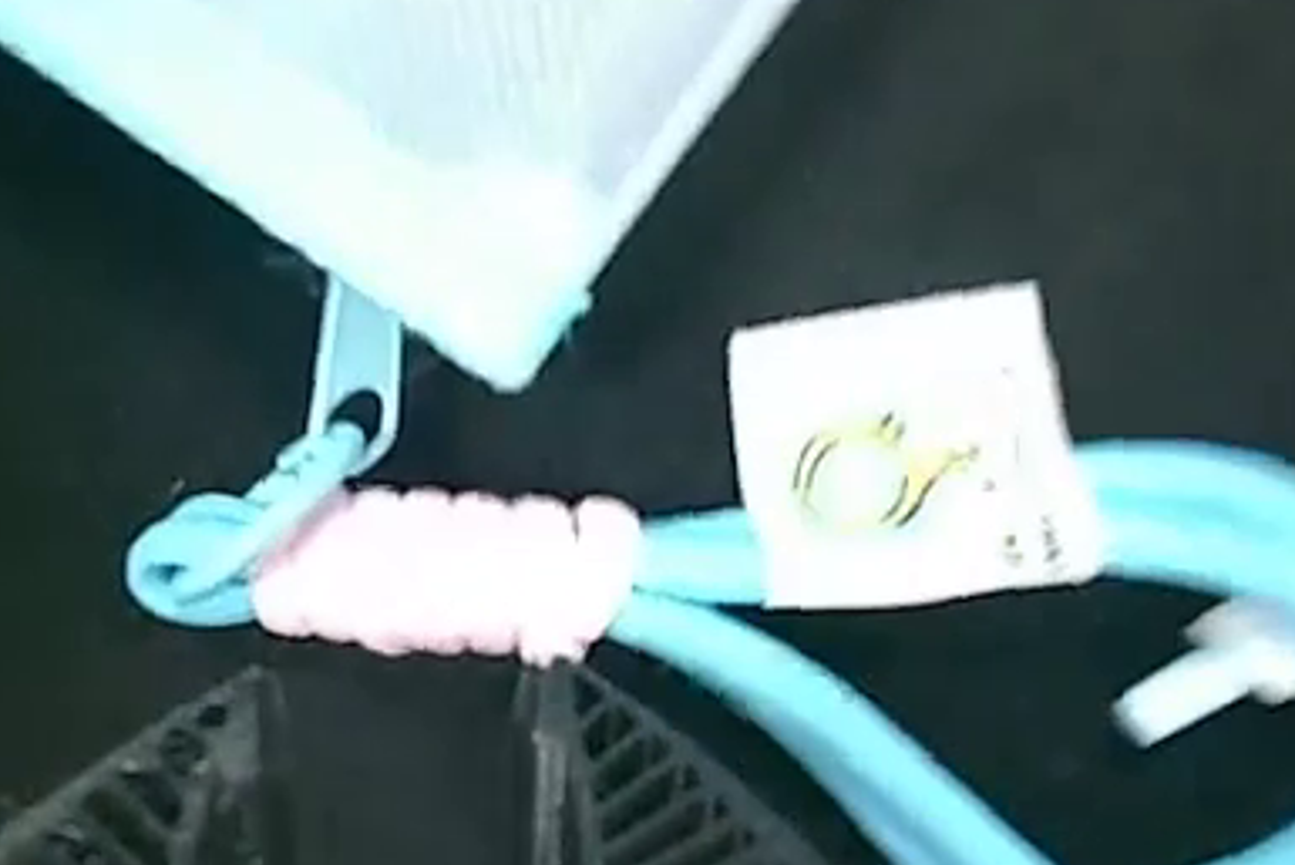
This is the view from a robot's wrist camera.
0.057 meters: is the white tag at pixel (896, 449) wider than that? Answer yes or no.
no
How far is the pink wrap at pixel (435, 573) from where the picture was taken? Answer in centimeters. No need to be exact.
The depth is 14 centimeters.
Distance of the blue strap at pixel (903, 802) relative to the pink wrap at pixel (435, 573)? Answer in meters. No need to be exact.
It's about 0.05 meters.
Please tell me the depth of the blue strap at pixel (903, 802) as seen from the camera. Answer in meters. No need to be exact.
I'd estimate 0.14 meters.
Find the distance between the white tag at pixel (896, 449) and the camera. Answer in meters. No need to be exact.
Somewhere near 0.15 meters.
